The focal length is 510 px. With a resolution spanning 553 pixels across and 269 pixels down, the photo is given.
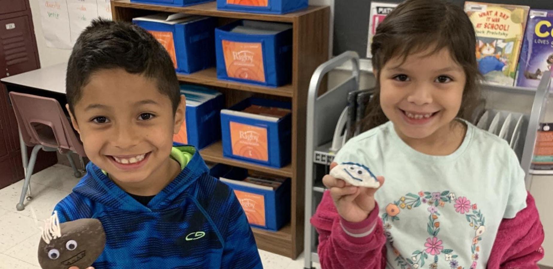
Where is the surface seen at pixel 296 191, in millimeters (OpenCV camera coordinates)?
(98, 283, 2525)

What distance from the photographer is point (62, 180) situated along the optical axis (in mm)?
3545

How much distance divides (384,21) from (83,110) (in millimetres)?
692

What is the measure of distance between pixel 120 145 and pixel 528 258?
1.00 metres

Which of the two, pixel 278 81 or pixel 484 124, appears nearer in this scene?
pixel 484 124

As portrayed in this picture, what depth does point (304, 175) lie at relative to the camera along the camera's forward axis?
2592 mm

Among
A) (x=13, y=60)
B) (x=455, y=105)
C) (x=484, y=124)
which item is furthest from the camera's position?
(x=13, y=60)

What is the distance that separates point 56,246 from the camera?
0.90 m

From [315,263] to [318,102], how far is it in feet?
2.92

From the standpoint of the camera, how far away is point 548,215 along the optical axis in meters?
2.38

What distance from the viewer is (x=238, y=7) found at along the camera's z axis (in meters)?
2.28

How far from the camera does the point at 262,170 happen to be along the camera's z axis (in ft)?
8.34

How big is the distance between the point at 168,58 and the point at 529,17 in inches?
64.2

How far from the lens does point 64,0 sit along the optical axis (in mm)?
3232

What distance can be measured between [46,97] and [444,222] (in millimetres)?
2256

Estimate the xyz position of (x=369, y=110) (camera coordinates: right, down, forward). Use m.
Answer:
(0.32, -0.08, 1.73)

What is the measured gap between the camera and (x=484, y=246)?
1.21 m

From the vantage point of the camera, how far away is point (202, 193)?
3.74 feet

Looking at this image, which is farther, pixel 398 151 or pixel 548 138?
pixel 548 138

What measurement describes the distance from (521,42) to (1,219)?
2.97 meters

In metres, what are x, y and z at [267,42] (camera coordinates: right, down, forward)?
(-0.04, -0.41, 2.27)

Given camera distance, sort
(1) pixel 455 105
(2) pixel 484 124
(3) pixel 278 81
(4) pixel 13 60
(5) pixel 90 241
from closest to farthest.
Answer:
(5) pixel 90 241 < (1) pixel 455 105 < (2) pixel 484 124 < (3) pixel 278 81 < (4) pixel 13 60

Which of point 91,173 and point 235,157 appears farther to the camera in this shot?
point 235,157
